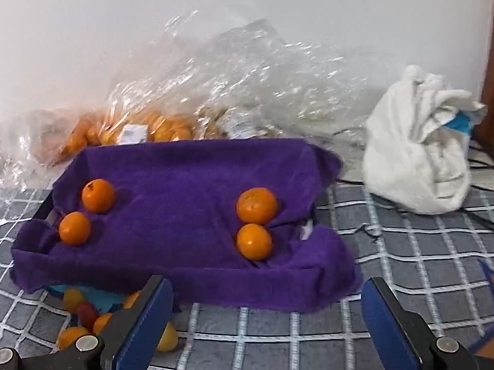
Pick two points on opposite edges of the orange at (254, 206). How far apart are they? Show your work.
Physical size ~ 4.2 cm
Opposite edges: (236, 206), (278, 206)
Apparent size = 278 - 236 = 42 px
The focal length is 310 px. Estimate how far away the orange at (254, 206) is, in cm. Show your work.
Distance from the camera = focal length * physical size / apparent size = 310 * 4.2 / 42 = 31.0 cm
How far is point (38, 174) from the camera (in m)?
0.397
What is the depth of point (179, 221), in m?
0.334
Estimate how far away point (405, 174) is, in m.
0.302
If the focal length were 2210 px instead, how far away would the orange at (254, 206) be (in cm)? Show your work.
Distance from the camera = focal length * physical size / apparent size = 2210 * 4.2 / 42 = 221.0 cm
